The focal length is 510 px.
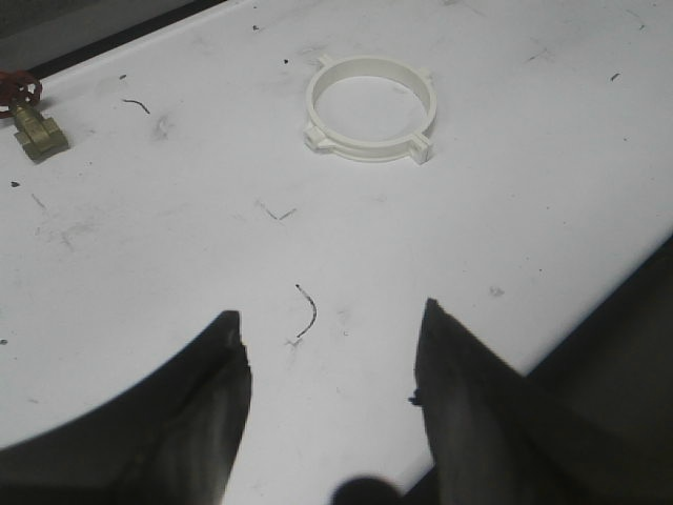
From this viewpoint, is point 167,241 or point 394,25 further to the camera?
point 394,25

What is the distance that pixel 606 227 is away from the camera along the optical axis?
42.2 centimetres

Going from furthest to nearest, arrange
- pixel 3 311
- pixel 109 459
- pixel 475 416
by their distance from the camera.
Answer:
1. pixel 3 311
2. pixel 475 416
3. pixel 109 459

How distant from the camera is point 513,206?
0.432 m

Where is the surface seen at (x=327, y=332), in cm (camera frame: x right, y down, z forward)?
(-0.7, 7.4, 36.8)

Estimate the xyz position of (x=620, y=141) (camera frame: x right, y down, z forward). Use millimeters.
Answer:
(259, -80, 475)

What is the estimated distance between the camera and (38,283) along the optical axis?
387 mm

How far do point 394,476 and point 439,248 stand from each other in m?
0.169

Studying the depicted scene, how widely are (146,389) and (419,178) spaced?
38.6cm

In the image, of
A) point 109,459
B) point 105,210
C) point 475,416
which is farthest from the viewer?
point 105,210

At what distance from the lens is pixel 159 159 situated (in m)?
0.456

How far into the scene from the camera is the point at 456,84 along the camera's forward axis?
51.6cm

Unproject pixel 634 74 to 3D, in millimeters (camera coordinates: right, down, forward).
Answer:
(301, -157, 527)

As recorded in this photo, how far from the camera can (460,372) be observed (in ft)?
0.308

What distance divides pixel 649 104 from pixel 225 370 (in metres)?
0.538

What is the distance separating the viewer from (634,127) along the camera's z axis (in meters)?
0.486

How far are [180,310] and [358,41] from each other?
13.43 inches

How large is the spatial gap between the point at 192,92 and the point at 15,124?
15.4 cm

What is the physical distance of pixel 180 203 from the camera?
0.429 meters

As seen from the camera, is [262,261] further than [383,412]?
Yes

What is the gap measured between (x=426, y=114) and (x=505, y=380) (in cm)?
43.1

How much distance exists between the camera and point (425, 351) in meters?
0.115

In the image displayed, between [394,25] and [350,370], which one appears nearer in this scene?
[350,370]
